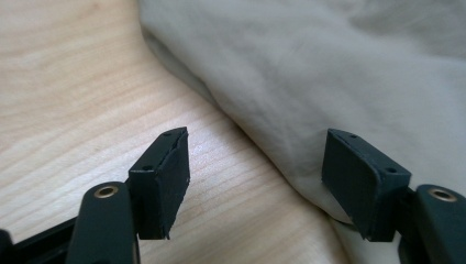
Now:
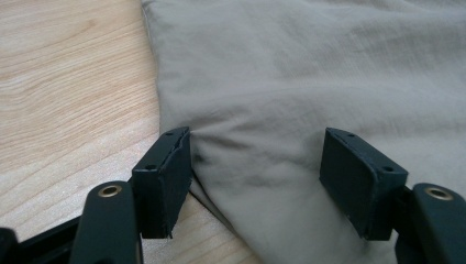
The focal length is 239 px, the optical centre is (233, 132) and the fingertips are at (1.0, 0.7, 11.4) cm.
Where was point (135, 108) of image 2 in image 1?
[141, 85]
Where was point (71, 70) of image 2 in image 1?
[80, 49]
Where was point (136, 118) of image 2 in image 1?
[143, 94]
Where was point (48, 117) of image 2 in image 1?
[64, 90]
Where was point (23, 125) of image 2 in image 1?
[40, 97]
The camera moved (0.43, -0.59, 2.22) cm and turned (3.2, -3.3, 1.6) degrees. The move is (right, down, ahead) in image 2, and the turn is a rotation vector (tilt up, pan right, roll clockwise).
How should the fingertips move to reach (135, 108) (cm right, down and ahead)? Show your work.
Same point in image 1: (141, 85)
Lens distortion: small
Corrected for the turn = (141, 85) rotated by (-3.2, 3.3, -1.6) degrees = (156, 102)
Disparity in x = 156 − 135 = 21 px
Pixels from centre = 156 − 233 = -77 px
Depth = (focal length × move right − pixels from centre × move ahead) ÷ disparity = (239 × 0.43 − (-77) × 2.22) ÷ 21 = (102.77 − (-170.94)) ÷ 21 = 273.71 ÷ 21 = 13.0 cm
Right of the camera = (x − centre x) × depth ÷ focal length = (135 − 233) × 13.0 ÷ 239 = -5.3 cm
Down from the camera = (y − centre y) × depth ÷ focal length = (108 − 132) × 13.0 ÷ 239 = -1.3 cm
From the fingertips = (right, down, depth) − fingertips = (-5.3, -1.3, 13.0) − (1.0, 0.7, 11.4) = (-6.3, -2.0, 1.6) cm
If I closed now, would that point be between the fingertips? no
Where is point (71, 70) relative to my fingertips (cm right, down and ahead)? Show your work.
Same point in image 1: (80, 49)
Lens distortion: small
Corrected for the turn = (80, 49) rotated by (-3.2, 3.3, -1.6) degrees = (99, 70)
Disparity in x = 99 − 71 = 28 px
Pixels from centre = 99 − 233 = -134 px
Depth = (focal length × move right − pixels from centre × move ahead) ÷ disparity = (239 × 0.43 − (-134) × 2.22) ÷ 28 = (102.77 − (-297.48)) ÷ 28 = 400.25 ÷ 28 = 14.3 cm
Right of the camera = (x − centre x) × depth ÷ focal length = (71 − 233) × 14.3 ÷ 239 = -9.7 cm
Down from the camera = (y − centre y) × depth ÷ focal length = (70 − 132) × 14.3 ÷ 239 = -3.7 cm
From the fingertips = (right, down, depth) − fingertips = (-9.7, -3.7, 14.3) − (1.0, 0.7, 11.4) = (-10.7, -4.4, 2.9) cm
If I closed now, would that point be between the fingertips? no
